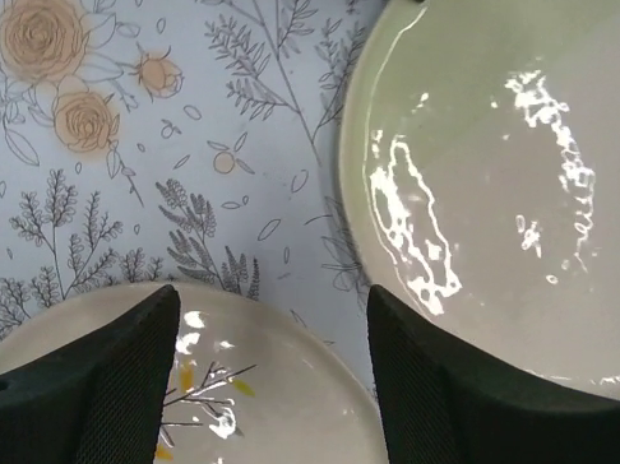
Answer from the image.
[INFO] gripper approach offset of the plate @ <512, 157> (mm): 80
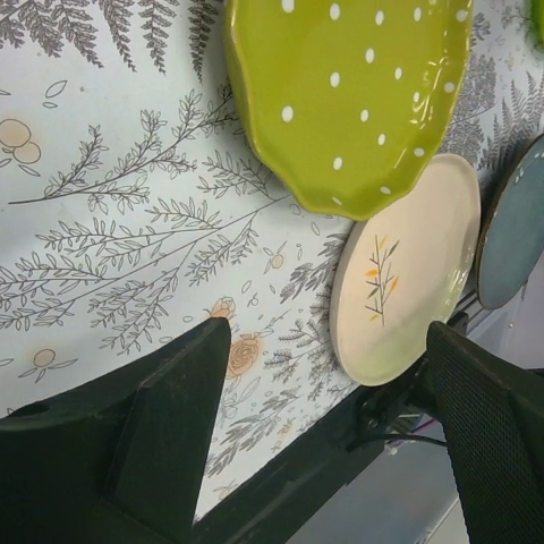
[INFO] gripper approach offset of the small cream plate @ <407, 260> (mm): 169
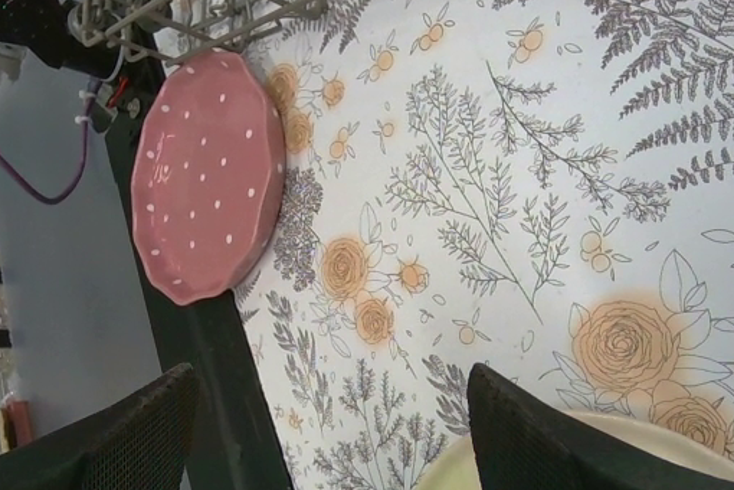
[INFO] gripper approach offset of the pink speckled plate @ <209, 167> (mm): 290
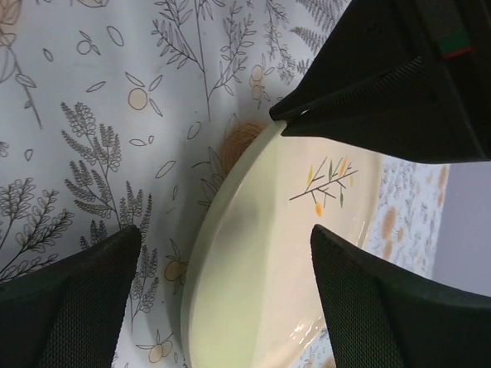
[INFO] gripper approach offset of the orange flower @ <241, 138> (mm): 62
